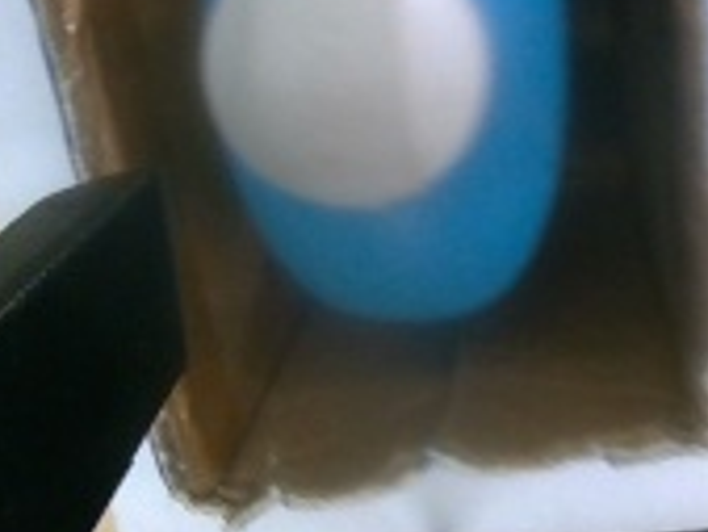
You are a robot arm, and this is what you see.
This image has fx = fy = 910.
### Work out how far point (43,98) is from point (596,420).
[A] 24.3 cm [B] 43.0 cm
[A] 24.3 cm

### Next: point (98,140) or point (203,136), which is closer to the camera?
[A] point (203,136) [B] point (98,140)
[B] point (98,140)

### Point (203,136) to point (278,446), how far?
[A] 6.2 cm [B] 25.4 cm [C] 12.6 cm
[A] 6.2 cm

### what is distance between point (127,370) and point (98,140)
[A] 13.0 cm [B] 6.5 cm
[B] 6.5 cm

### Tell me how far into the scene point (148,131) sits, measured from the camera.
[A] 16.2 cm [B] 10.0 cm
[A] 16.2 cm

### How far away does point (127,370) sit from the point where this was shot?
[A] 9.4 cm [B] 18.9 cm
[A] 9.4 cm

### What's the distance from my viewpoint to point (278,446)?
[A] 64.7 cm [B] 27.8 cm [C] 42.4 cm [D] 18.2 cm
[D] 18.2 cm

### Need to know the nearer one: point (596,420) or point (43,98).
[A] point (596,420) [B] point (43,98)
[A] point (596,420)

